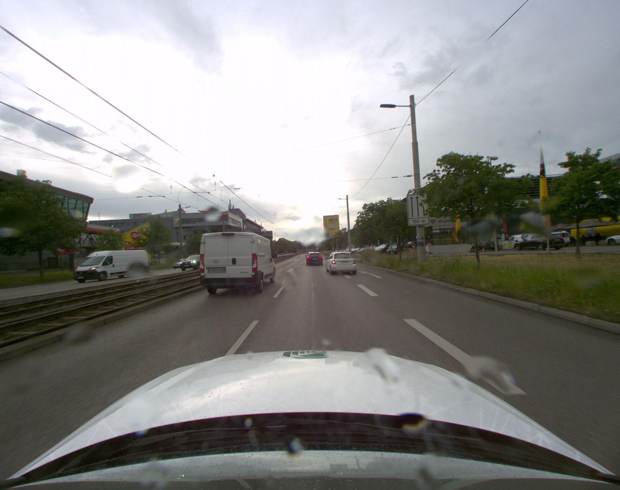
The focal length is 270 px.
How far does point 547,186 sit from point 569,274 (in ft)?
50.6

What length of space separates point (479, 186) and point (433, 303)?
591cm

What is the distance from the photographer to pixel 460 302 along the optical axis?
24.6 feet

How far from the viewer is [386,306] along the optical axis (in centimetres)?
728

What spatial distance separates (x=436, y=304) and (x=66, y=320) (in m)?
9.83

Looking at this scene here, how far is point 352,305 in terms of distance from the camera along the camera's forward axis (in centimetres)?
752

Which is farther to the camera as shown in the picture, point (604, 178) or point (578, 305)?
point (604, 178)

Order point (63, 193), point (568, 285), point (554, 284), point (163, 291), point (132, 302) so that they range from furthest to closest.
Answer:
1. point (63, 193)
2. point (163, 291)
3. point (132, 302)
4. point (554, 284)
5. point (568, 285)

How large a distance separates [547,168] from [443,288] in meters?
14.8

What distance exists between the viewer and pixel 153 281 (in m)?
16.7

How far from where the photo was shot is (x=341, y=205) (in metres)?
56.3

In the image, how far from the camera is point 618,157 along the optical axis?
15973 mm

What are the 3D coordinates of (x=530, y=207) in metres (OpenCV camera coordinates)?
(8.99, -1.50, 11.31)

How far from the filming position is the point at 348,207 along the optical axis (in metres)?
48.8

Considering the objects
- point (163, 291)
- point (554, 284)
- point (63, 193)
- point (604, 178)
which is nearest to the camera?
point (554, 284)

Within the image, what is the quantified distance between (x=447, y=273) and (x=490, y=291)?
13.0 feet

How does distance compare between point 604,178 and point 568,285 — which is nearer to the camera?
point 568,285

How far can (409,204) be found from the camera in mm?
17406

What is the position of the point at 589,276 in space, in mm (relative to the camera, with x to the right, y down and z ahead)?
(6337, 698, 6301)

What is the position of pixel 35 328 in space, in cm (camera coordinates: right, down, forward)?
(-664, 199, 626)

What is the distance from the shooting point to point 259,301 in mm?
8170

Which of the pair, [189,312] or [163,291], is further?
[163,291]

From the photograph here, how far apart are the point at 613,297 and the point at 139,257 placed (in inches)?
1159
